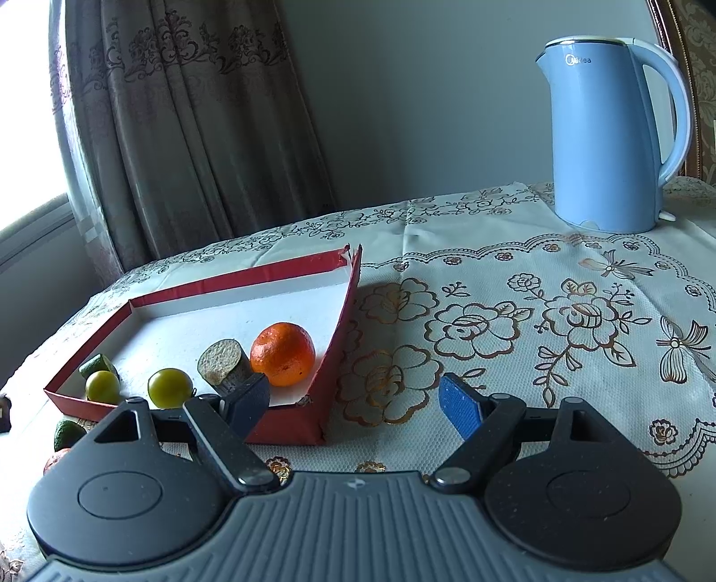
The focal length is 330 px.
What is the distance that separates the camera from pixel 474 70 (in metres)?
0.798

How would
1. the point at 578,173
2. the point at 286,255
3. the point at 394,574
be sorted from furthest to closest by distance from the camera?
1. the point at 286,255
2. the point at 578,173
3. the point at 394,574

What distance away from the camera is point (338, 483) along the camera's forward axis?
0.055 metres

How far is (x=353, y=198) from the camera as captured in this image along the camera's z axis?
4.180 feet

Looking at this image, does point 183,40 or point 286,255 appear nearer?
point 286,255

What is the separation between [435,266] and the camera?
32.1 cm

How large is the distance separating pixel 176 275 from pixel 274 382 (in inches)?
16.21

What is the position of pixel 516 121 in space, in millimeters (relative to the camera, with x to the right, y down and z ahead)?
(479, -524, 818)

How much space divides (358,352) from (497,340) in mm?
96

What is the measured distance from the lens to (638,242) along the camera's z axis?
26.1cm

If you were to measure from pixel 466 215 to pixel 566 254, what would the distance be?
17.7cm

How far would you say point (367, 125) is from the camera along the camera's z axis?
42.35 inches

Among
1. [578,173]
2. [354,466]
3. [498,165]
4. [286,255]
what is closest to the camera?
[354,466]

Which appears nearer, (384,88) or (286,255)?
(286,255)

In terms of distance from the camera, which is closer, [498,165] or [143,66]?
[143,66]

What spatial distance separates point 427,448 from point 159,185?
2.954 ft

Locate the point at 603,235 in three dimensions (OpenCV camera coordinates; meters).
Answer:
(0.276, -0.069, 0.294)

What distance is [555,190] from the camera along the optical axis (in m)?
0.366

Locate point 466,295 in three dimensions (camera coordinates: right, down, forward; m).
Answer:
(0.091, -0.002, 0.264)

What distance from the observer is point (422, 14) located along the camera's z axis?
766 mm

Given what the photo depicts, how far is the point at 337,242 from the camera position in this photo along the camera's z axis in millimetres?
452

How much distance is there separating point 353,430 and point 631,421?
0.507ft

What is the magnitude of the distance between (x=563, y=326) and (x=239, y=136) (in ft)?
3.462
